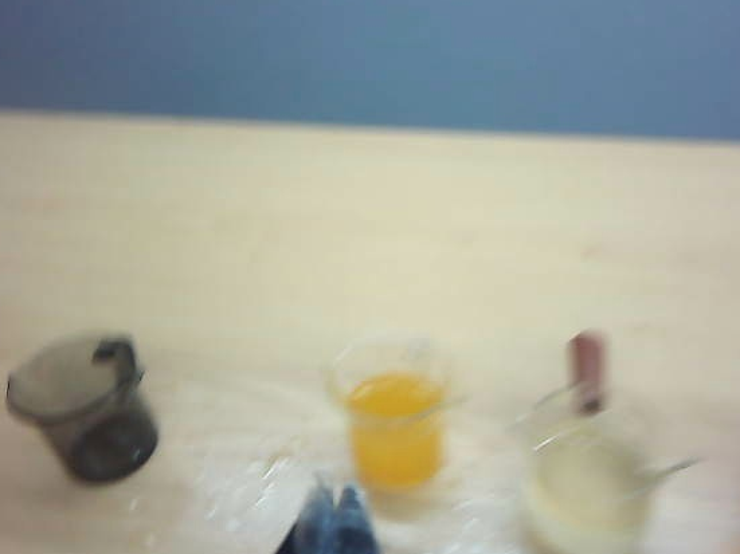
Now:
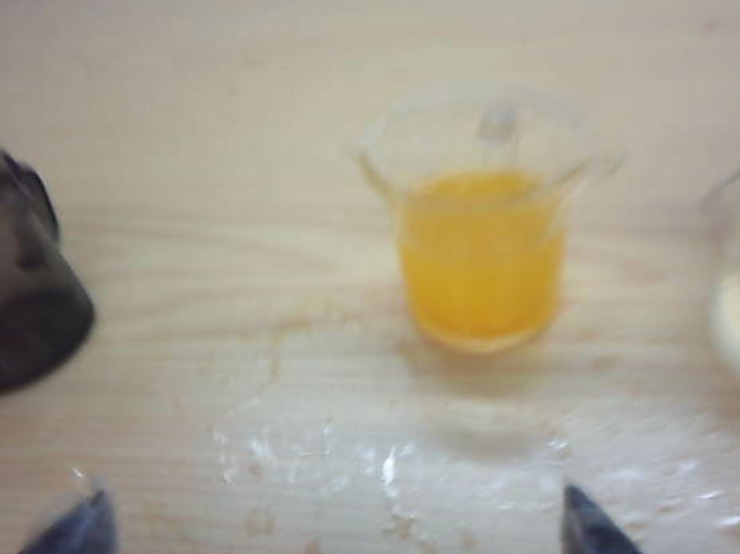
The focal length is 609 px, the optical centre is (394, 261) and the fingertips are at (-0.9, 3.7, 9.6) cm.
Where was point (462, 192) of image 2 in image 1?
[382, 402]
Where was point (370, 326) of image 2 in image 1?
[328, 462]
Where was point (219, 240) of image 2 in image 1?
[239, 387]
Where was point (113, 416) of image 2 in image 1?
[171, 507]
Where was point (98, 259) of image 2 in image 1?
[158, 392]
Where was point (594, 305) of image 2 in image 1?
[462, 463]
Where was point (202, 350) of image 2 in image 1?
[224, 467]
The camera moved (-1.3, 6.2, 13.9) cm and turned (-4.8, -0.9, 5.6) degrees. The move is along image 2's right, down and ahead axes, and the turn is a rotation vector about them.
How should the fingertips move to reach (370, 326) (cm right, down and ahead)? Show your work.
In image 1: (328, 462)
Lens distortion: small
With the camera's turn undone = (328, 462) rotated by (4.8, 0.9, -5.6) degrees = (356, 411)
Shift in y = 411 - 326 = 85 px
Pixels from centre = 411 - 261 = 150 px
Depth = (focal length × move down - pixels from centre × move ahead) / shift = (609 × 6.2 - 150 × 13.9) / 85 = (3775.8 - 2085) / 85 = 1690.8 / 85 = 19.9 cm
Right of the camera = (x - centre x) × depth / focal length = (370 - 394) × 19.9 / 609 = -0.8 cm
Down from the camera = (y - centre y) × depth / focal length = (326 - 261) × 19.9 / 609 = 2.1 cm
From the fingertips = (right, down, depth) - fingertips = (-0.8, 2.1, 19.9) - (-0.9, 3.7, 9.6) = (0.1, -1.6, 10.3) cm
Would closing now pinch that exact spot? no
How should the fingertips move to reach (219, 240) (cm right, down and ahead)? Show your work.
In image 1: (239, 387)
Lens distortion: small
With the camera's turn undone = (239, 387) rotated by (4.8, 0.9, -5.6) degrees = (262, 348)
Shift in y = 348 - 240 = 108 px
Pixels from centre = 348 - 261 = 87 px
Depth = (focal length × move down - pixels from centre × move ahead) / shift = (609 × 6.2 - 87 × 13.9) / 108 = (3775.8 - 1209.3) / 108 = 2566.5 / 108 = 23.8 cm
Right of the camera = (x - centre x) × depth / focal length = (219 - 394) × 23.8 / 609 = -6.8 cm
Down from the camera = (y - centre y) × depth / focal length = (240 - 261) × 23.8 / 609 = -0.8 cm
From the fingertips = (right, down, depth) - fingertips = (-6.8, -0.8, 23.8) - (-0.9, 3.7, 9.6) = (-5.9, -4.5, 14.2) cm
Would closing now pinch that exact spot? no
